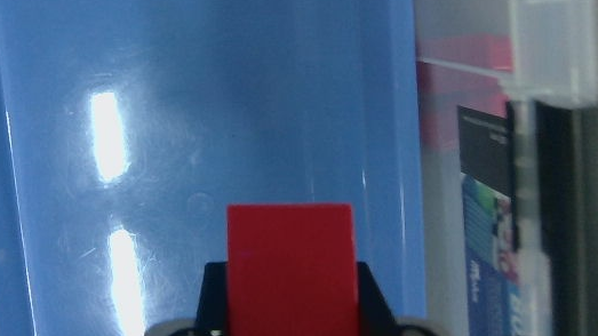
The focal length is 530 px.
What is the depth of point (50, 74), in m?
0.311
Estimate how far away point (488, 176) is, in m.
0.229
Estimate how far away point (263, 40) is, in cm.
32.5
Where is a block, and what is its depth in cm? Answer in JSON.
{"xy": [289, 279], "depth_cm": 13.7}
